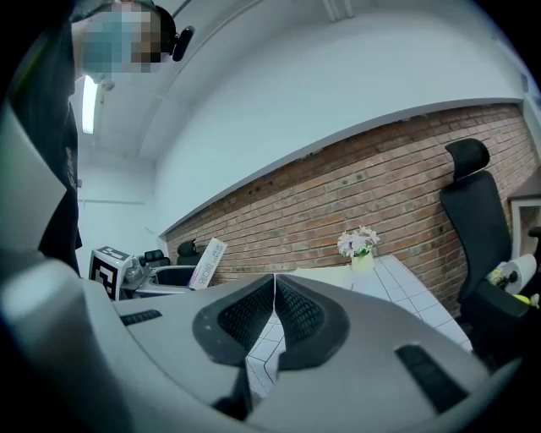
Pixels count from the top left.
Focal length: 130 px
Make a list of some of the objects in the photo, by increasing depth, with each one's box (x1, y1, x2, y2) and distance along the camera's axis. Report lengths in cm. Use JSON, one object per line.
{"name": "white box", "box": [188, 238, 227, 289], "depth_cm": 17.8}
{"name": "white flower pot", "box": [352, 251, 374, 274], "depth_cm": 48.9}
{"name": "black office chair", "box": [177, 240, 203, 266], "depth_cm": 126.6}

